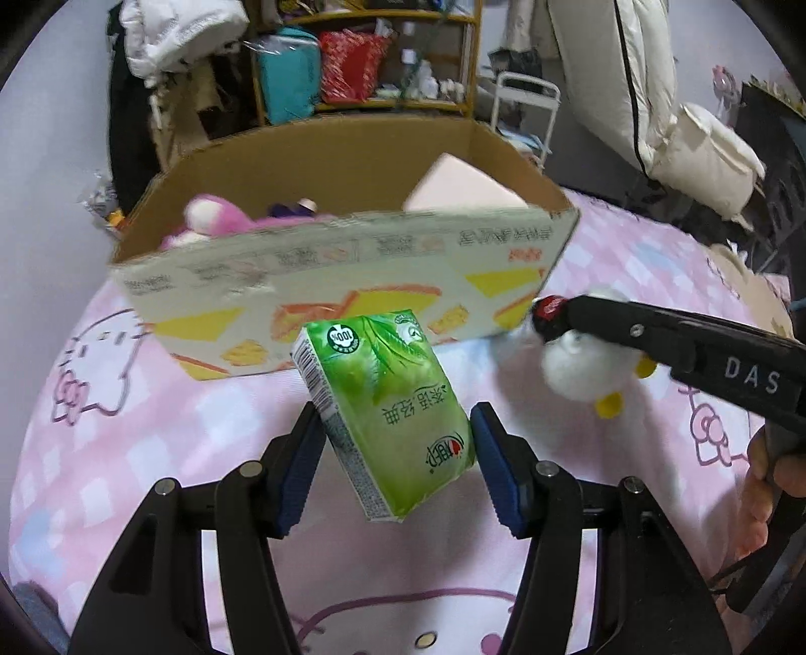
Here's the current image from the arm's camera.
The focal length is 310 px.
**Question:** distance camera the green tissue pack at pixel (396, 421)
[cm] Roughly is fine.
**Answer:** About 10 cm.

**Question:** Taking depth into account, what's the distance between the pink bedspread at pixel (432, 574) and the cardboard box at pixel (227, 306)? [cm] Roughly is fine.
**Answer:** About 17 cm.

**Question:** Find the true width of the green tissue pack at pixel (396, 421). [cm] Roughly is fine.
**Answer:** About 5 cm.

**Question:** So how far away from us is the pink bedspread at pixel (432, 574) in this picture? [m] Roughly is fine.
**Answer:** About 0.13 m.

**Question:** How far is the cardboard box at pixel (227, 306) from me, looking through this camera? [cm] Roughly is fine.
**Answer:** About 14 cm.

